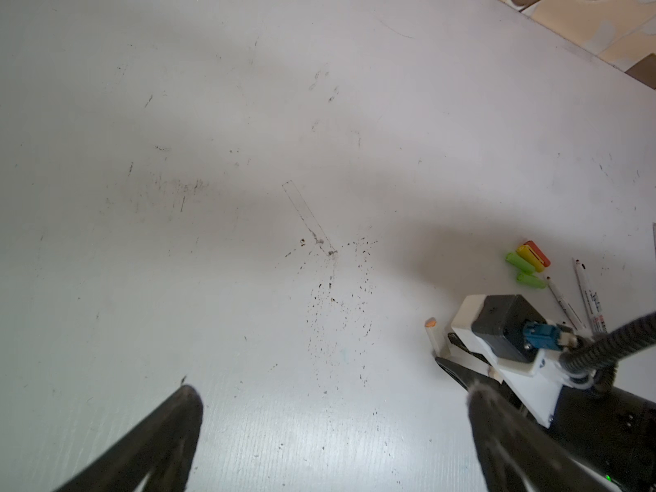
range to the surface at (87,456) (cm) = 21
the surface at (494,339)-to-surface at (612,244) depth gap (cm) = 24
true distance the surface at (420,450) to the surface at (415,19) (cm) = 50
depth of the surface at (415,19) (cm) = 38
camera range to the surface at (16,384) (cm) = 21
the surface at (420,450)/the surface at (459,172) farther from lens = surface at (459,172)
